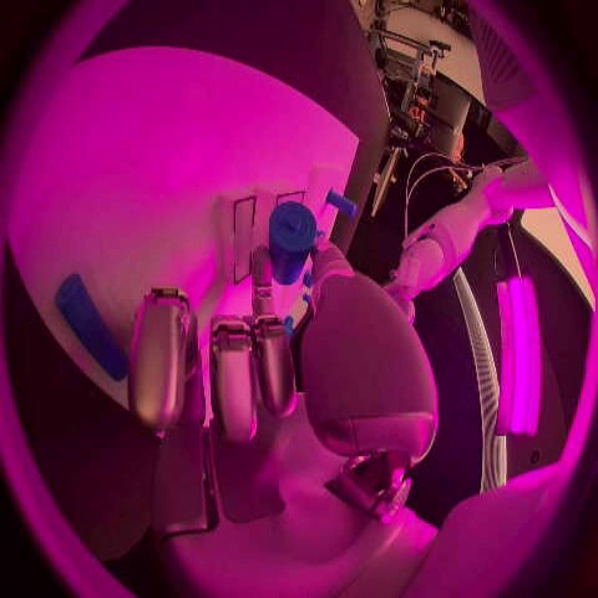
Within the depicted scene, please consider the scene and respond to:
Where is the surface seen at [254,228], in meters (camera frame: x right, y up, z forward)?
(-0.030, 0.042, 0.118)

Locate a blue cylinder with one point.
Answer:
(292, 238)

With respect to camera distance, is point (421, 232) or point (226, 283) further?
point (421, 232)

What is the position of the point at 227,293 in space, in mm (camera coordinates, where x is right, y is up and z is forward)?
(-62, 4, 145)

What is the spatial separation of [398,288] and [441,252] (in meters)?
0.126

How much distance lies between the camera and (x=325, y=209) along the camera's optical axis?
24.2 centimetres

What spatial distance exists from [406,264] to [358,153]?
215mm

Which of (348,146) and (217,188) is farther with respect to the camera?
(348,146)

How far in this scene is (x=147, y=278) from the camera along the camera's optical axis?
7.3cm

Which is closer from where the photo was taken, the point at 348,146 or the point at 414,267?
the point at 348,146

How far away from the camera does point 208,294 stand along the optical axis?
12.5 centimetres

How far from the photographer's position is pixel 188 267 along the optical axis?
0.319ft

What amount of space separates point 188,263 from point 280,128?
0.345 feet

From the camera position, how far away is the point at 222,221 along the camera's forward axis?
104mm

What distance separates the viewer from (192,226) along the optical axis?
8.7cm

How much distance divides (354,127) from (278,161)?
19.4cm

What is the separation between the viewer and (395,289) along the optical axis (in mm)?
338

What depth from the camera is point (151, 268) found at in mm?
73
